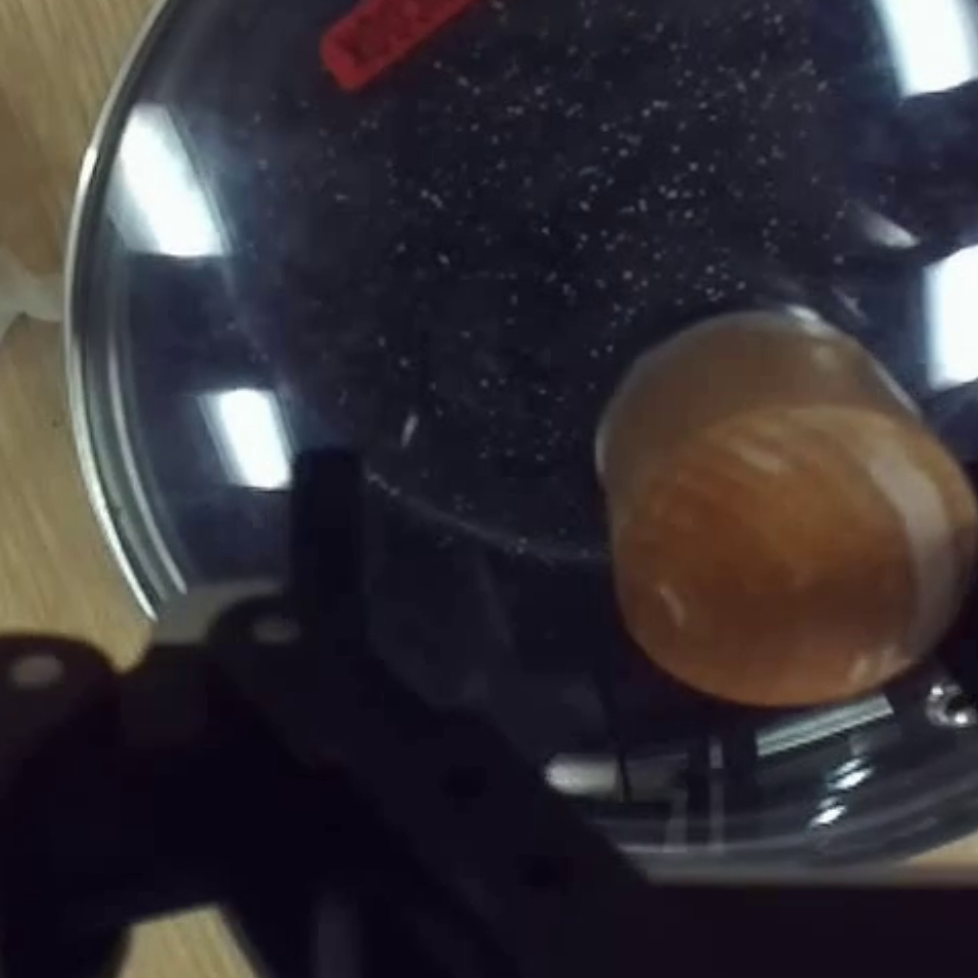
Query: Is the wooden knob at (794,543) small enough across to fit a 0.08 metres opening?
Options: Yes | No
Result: Yes
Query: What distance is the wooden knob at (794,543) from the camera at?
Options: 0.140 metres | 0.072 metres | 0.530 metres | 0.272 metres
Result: 0.140 metres
